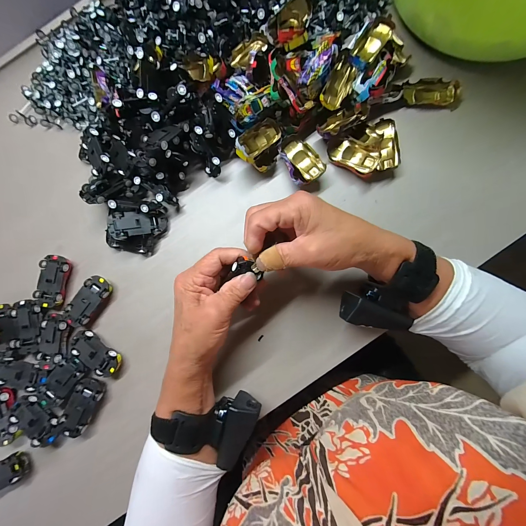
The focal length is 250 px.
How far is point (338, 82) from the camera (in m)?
0.299
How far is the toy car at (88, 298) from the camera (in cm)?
31.0
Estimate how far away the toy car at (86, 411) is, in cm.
29.3
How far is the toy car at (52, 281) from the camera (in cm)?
32.0
